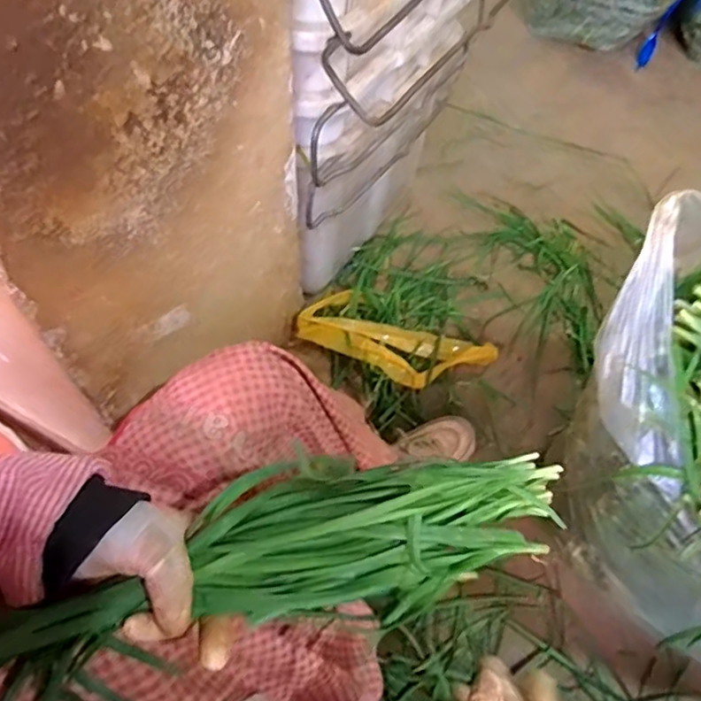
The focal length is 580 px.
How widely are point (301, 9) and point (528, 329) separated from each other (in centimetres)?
64.0

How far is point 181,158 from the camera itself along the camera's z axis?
0.519m

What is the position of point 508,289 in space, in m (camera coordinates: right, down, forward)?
(0.295, -0.113, 1.060)

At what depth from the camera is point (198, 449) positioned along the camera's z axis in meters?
0.464

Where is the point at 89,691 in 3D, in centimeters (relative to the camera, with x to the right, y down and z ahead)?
(-16.4, 21.6, 38.5)

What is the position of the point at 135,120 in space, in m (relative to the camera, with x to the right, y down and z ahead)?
(-0.162, -0.175, 0.451)

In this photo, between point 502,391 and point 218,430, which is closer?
point 218,430

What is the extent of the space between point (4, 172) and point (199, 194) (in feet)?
0.693

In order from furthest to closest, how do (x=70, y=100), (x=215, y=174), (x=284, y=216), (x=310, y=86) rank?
(x=284, y=216)
(x=310, y=86)
(x=215, y=174)
(x=70, y=100)

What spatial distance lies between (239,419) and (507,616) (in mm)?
517

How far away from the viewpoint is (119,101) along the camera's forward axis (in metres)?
0.429

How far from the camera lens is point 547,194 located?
118.9 cm

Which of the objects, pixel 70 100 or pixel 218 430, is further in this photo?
pixel 218 430

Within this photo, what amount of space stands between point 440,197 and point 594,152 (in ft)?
1.219

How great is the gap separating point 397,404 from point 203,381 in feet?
1.581

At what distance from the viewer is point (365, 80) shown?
71.0 centimetres

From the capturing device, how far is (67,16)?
36.3 cm

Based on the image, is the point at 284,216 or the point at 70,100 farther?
the point at 284,216

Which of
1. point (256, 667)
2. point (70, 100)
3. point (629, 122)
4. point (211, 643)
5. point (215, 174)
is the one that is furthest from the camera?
point (629, 122)

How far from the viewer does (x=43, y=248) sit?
42.5 centimetres

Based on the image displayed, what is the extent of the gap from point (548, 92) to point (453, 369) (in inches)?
30.63

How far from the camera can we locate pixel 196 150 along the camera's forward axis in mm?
533

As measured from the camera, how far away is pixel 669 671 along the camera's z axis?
0.738 meters
